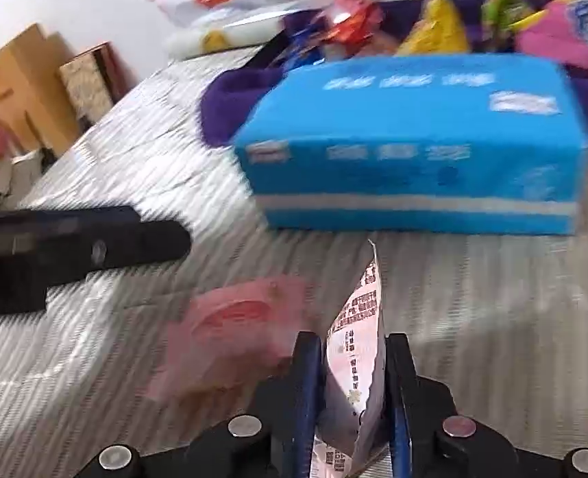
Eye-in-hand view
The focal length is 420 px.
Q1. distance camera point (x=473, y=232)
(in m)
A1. 0.182 meters

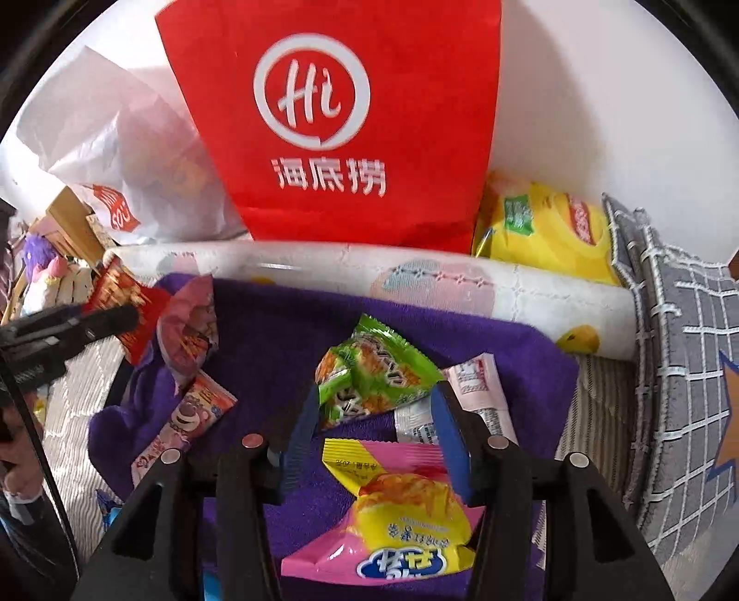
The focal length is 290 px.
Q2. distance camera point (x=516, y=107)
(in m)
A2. 0.184 meters

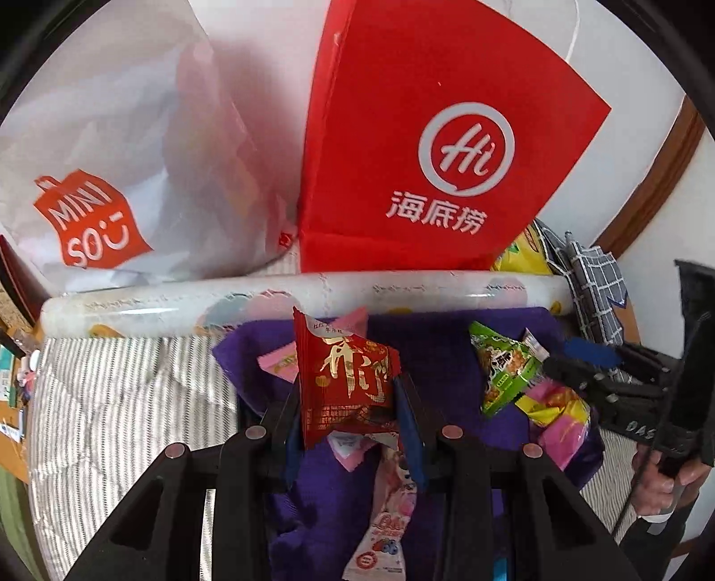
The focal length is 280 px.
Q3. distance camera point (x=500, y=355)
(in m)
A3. 0.205 meters

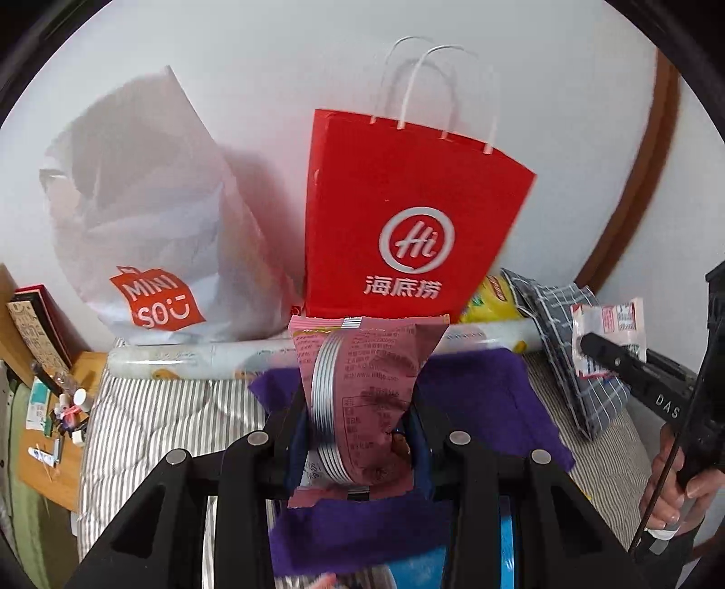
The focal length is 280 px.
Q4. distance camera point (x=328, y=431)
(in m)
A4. 0.091 meters

